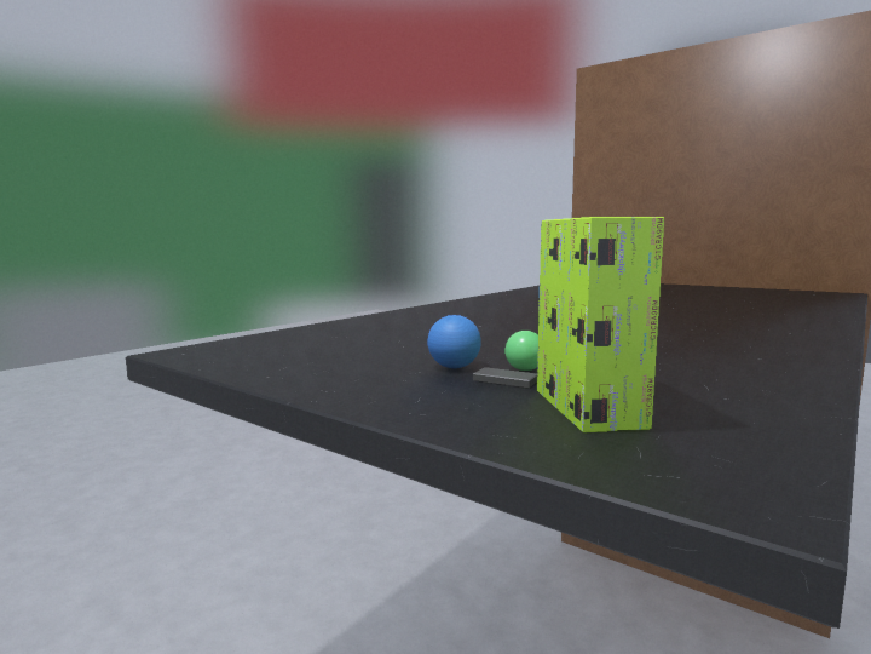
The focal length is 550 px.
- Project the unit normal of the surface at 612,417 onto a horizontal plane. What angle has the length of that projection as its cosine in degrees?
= 0
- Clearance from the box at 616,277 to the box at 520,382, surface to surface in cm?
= 1
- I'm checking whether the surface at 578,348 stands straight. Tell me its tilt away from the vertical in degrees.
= 0
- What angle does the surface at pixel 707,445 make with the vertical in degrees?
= 90
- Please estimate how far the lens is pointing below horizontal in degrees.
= 10
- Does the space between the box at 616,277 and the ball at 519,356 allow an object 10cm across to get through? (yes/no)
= no
